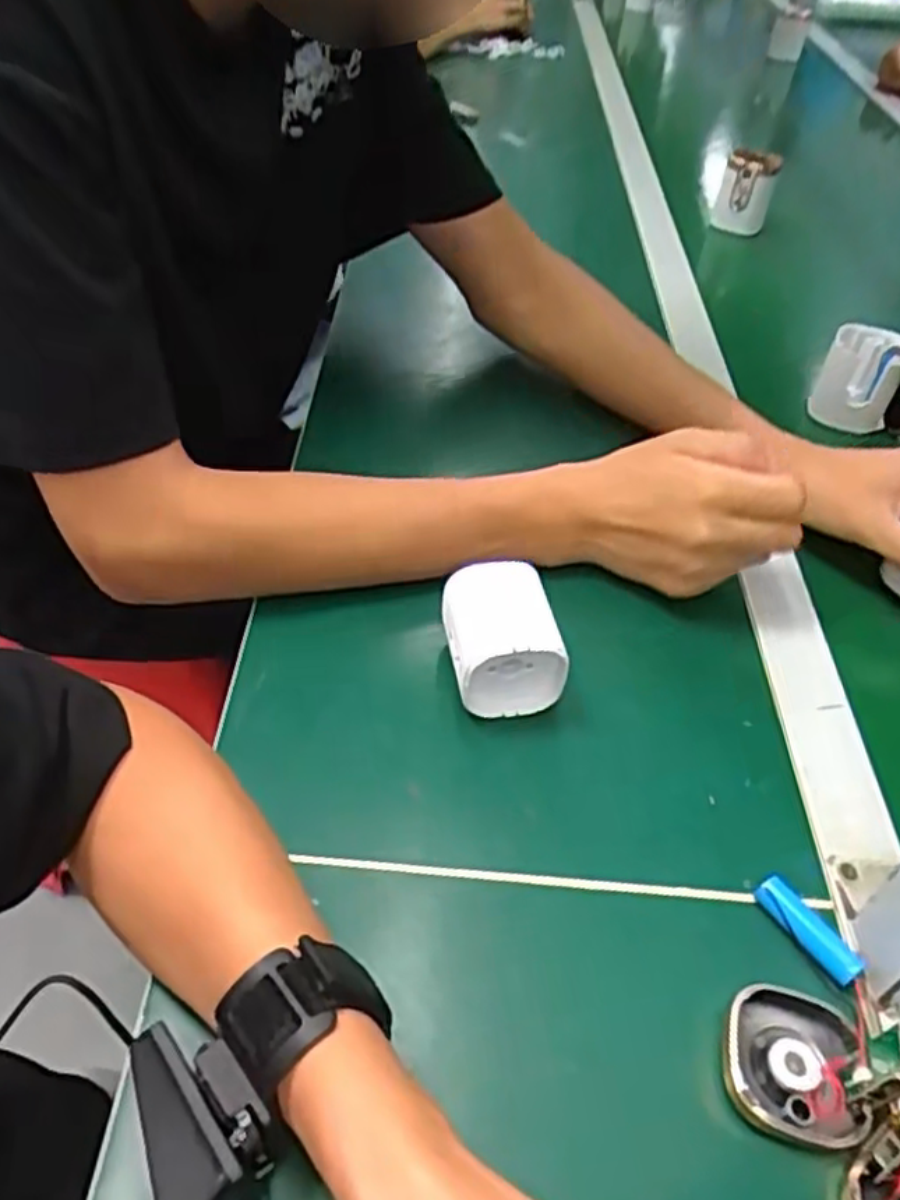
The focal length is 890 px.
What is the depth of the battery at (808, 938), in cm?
38.6
